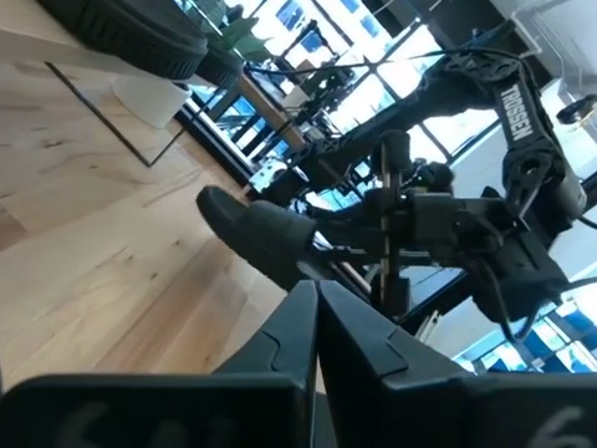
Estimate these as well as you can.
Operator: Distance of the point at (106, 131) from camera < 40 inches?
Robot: yes
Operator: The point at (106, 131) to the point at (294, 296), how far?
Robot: 19 inches
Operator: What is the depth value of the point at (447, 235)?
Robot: 15 inches
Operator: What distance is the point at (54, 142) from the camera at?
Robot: 15 inches
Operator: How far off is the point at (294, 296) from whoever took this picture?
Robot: 4 inches
